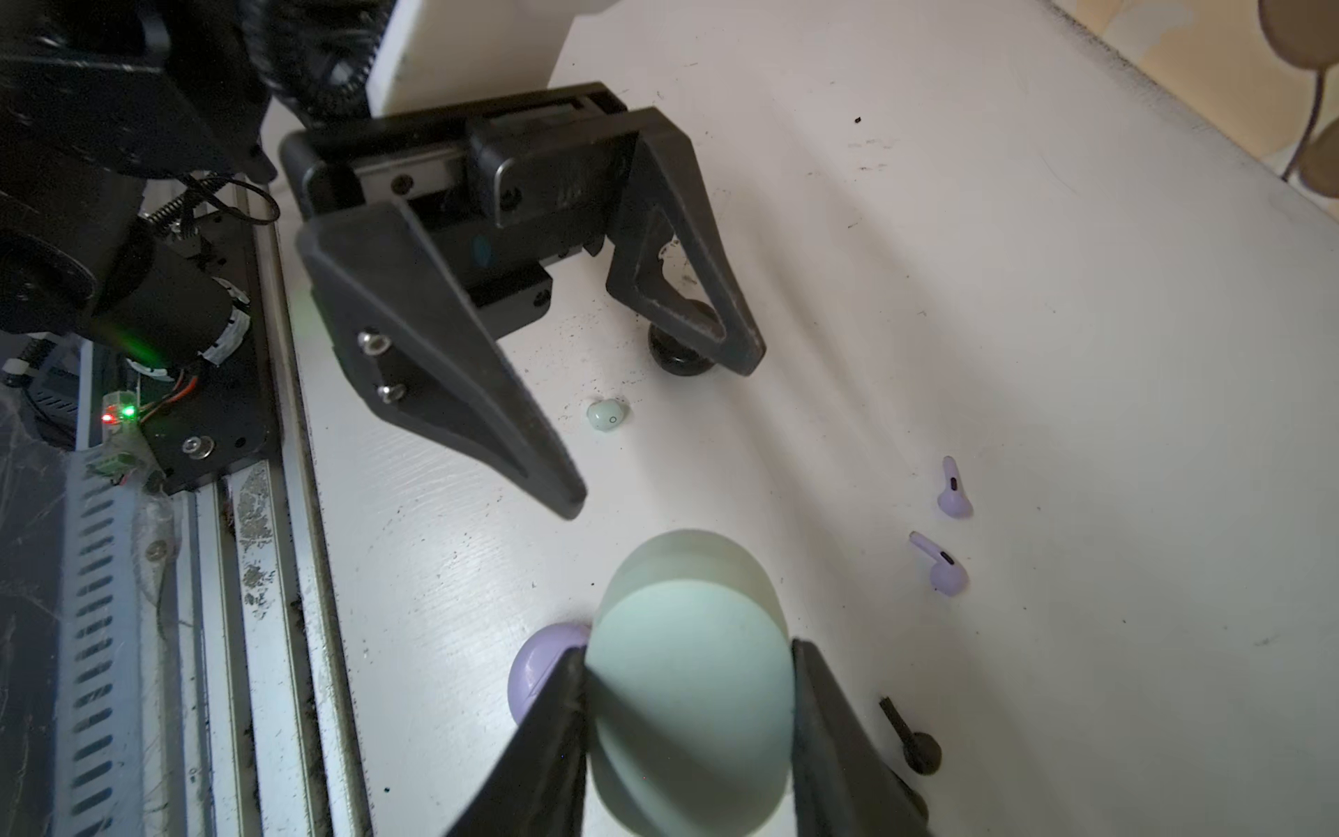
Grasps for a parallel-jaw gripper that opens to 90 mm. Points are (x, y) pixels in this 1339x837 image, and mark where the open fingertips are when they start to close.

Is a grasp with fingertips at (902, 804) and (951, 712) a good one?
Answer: Yes

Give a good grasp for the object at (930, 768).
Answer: [[893, 780], [947, 718]]

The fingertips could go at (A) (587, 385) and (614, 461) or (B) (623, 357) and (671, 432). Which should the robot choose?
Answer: A

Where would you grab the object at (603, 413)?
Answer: [[584, 379], [631, 458]]

